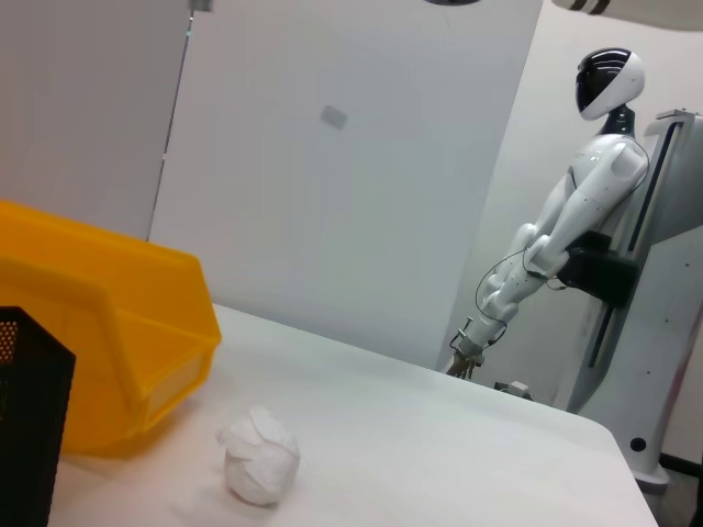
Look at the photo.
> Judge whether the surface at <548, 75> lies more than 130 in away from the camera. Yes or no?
no
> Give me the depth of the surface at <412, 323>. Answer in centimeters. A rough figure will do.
Close to 83 cm.
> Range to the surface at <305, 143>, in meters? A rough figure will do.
Close to 0.81 m.
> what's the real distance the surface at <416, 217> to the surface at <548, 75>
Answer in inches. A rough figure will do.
Roughly 71 in.
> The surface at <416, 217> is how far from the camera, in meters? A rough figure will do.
Around 0.81 m.
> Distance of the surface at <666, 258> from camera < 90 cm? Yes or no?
no
